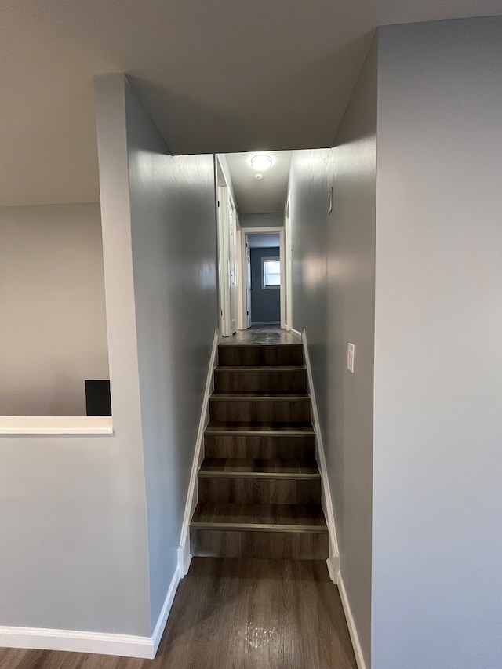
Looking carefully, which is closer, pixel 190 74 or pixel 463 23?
pixel 463 23

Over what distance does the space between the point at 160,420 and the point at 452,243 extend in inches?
54.7

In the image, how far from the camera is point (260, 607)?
157 centimetres

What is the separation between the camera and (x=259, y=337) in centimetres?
425

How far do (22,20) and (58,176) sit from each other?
132cm

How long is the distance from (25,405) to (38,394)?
154 millimetres

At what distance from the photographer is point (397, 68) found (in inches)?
40.6

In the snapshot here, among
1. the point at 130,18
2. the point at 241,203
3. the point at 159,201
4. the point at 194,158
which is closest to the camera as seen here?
the point at 130,18

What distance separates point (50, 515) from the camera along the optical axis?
1362mm

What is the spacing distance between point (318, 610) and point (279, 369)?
1.66m

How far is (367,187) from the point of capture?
45.1 inches

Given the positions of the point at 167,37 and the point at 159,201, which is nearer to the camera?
the point at 167,37

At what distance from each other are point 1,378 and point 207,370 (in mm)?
1747

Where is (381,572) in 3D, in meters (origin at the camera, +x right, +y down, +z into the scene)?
(0.46, 0.84, 1.12)

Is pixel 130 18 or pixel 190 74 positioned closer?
pixel 130 18

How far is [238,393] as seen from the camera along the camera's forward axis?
110 inches

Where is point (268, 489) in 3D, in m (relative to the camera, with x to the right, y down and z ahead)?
(0.12, 1.02, 2.10)

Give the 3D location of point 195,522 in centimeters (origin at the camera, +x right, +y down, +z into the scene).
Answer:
(-33, 114, 192)

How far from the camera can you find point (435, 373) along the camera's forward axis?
107cm

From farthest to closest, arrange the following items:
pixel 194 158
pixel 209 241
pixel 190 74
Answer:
1. pixel 209 241
2. pixel 194 158
3. pixel 190 74

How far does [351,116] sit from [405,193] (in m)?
0.58

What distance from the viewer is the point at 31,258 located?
260cm

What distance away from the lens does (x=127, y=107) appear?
3.99ft
